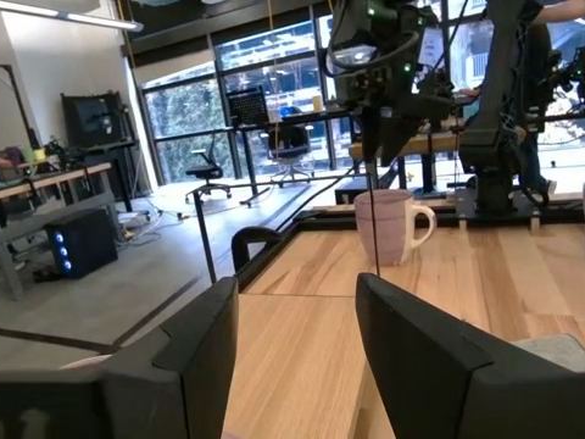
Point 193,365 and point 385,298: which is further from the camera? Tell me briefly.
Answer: Of point 193,365 and point 385,298, the more distant from the viewpoint is point 385,298.
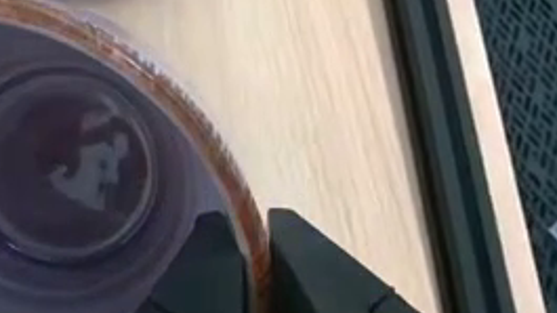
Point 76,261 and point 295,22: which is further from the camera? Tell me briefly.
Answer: Of point 76,261 and point 295,22, the more distant from the viewpoint is point 295,22.
